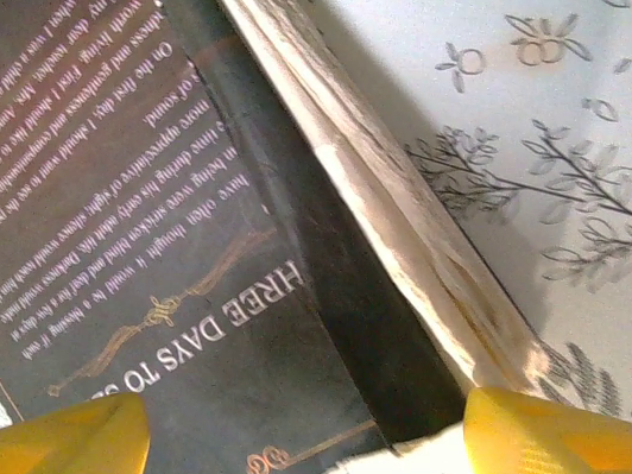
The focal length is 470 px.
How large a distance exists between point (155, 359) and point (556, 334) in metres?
0.103

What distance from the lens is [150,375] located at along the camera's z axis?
12.8 centimetres

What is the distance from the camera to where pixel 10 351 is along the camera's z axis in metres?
0.139

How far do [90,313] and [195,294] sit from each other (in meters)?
0.035

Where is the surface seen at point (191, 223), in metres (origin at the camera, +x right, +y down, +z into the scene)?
(-0.032, -0.003, 0.119)

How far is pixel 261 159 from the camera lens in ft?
0.362

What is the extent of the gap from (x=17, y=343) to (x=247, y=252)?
8.3 cm

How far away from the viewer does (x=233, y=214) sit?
0.116 m

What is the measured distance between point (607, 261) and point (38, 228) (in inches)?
5.82

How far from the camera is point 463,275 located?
105mm

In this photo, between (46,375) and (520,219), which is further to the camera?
(46,375)

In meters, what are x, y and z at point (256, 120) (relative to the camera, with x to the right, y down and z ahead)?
(-0.014, -0.028, 0.109)

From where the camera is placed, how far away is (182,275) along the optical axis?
4.79 inches

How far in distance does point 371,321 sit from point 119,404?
57mm

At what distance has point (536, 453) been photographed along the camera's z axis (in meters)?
0.068

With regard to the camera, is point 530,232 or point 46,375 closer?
point 530,232

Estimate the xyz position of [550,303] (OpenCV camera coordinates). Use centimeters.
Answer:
(5.5, 1.6, 11.0)

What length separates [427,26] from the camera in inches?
4.26

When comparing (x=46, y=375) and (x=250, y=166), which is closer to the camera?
(x=250, y=166)

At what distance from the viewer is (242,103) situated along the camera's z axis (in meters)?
0.109

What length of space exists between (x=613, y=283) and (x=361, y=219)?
2.33 inches
